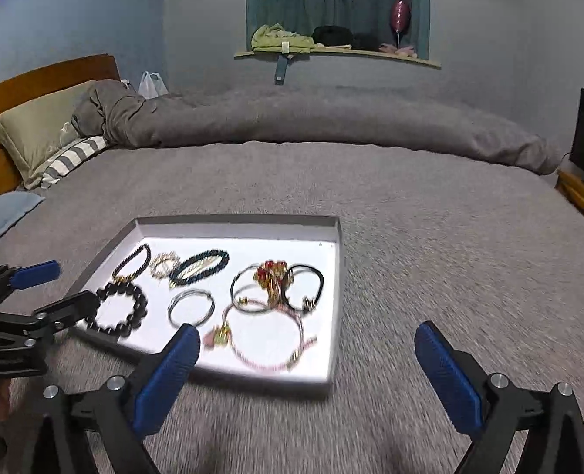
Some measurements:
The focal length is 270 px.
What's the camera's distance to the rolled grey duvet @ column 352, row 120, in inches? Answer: 24.8 inches.
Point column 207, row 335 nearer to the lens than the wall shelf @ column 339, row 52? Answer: yes
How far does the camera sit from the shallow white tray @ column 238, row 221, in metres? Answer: The depth is 0.321 metres.
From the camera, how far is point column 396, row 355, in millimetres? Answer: Approximately 190 millimetres.
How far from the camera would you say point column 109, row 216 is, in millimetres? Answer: Depth: 427 millimetres.
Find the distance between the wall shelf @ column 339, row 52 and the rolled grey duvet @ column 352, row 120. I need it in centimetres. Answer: 154.7 centimetres or so.
